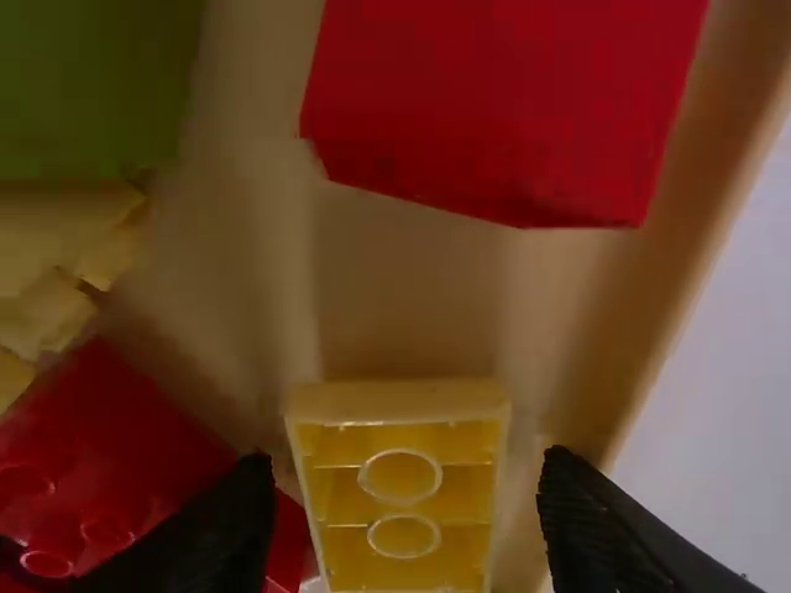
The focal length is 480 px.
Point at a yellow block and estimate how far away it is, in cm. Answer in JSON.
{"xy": [402, 481], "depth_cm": 9.3}
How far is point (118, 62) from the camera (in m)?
0.06
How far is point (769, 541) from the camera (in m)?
0.13
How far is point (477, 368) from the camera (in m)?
0.10
